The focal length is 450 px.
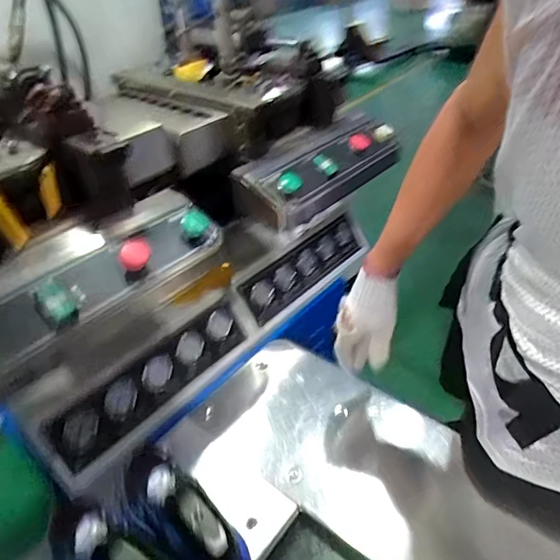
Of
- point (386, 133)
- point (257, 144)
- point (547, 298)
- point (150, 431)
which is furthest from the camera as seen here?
point (386, 133)

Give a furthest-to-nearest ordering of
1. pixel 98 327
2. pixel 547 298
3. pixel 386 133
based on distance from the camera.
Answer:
pixel 386 133, pixel 98 327, pixel 547 298

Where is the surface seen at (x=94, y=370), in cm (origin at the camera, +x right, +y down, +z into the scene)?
(-32.8, 16.0, 79.5)

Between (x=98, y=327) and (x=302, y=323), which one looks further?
(x=302, y=323)

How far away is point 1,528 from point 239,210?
1.078m

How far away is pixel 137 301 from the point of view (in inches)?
25.65

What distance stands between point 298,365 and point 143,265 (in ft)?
1.161

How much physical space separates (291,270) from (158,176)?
0.389m

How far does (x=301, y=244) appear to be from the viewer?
1.122 meters

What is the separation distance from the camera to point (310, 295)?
1.120 meters

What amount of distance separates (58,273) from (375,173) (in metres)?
0.692

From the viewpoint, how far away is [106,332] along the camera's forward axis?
0.650 metres

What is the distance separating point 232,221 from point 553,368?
0.825 meters

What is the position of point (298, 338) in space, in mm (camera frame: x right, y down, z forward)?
(45, 145, 1122)

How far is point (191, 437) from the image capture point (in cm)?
72.7

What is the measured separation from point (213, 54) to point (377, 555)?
1185 millimetres

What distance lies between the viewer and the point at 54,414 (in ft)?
2.476

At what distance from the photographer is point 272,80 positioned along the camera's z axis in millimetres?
979

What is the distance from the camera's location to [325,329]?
1.172 metres

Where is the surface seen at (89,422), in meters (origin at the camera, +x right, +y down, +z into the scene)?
(-0.326, 0.245, 0.774)

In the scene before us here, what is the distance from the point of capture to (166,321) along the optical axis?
86.1 centimetres

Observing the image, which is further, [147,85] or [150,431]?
[147,85]
